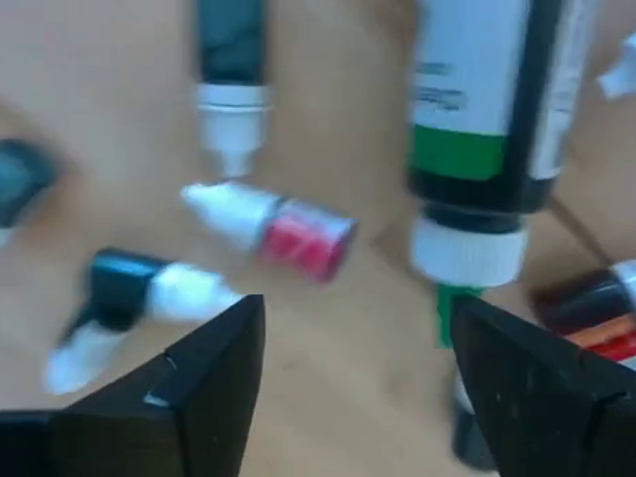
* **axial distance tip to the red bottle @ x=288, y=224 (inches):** 0.8
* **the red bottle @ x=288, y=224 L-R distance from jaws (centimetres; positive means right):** -2.1
